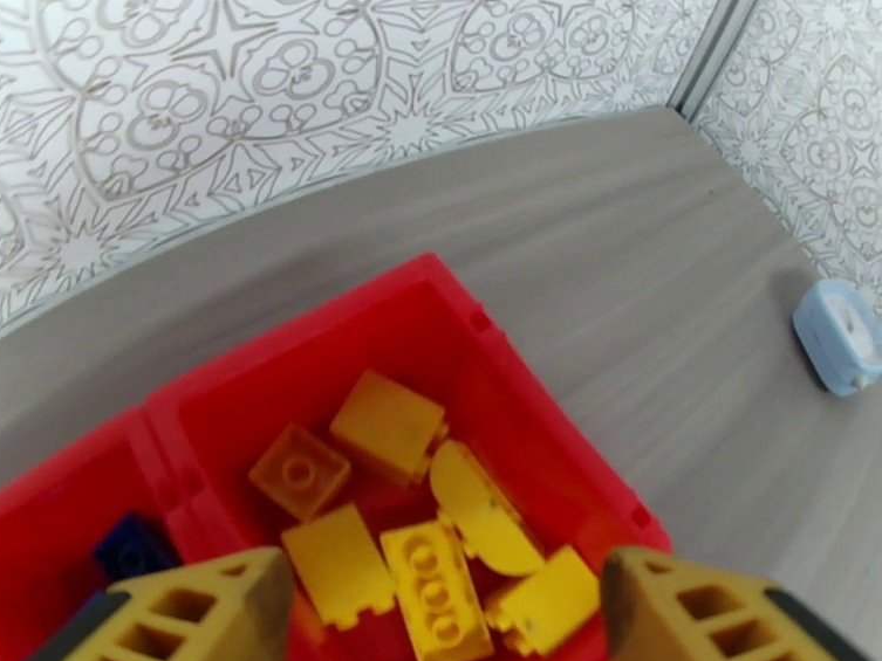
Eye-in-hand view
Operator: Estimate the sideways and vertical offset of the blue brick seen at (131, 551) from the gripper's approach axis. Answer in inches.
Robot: 5.1 inches left; 2.6 inches down
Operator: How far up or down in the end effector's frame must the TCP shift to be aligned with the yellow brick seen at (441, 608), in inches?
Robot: 3.6 inches down
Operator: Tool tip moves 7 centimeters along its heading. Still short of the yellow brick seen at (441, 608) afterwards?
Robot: no
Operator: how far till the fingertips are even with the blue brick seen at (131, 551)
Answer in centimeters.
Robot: 4.2 centimeters
